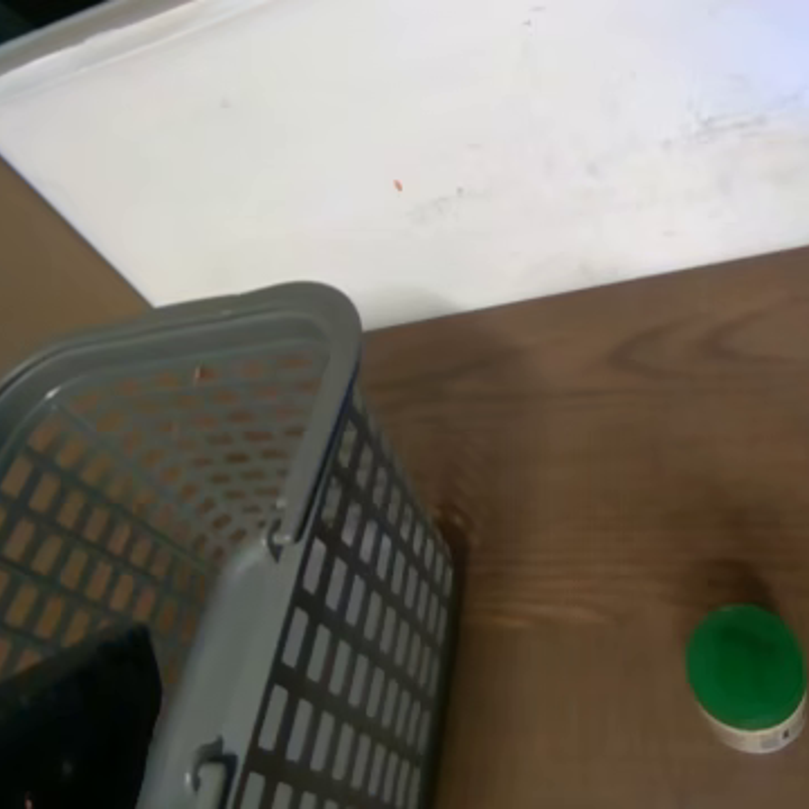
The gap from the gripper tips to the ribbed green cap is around 0.366 metres.
